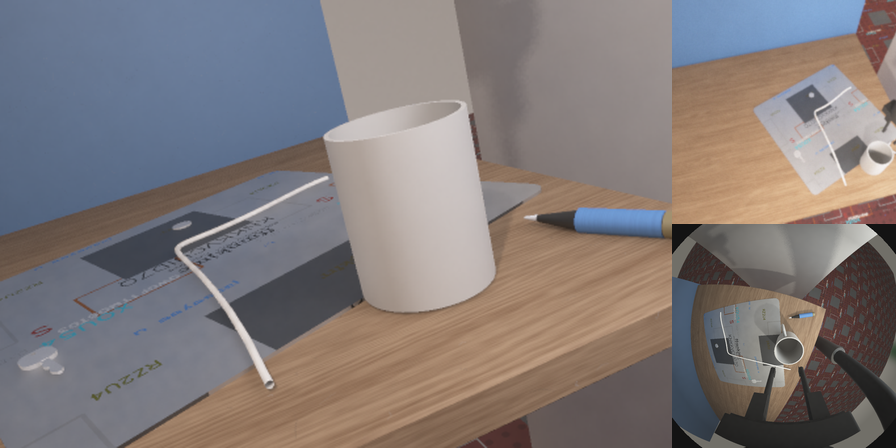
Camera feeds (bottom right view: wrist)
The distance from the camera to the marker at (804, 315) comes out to 32 cm.
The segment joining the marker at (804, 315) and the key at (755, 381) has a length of 40 cm.
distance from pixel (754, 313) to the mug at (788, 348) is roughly 20 cm
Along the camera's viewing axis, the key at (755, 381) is 40 cm out.
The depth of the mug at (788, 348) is 36 cm.
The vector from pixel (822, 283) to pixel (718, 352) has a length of 154 cm.
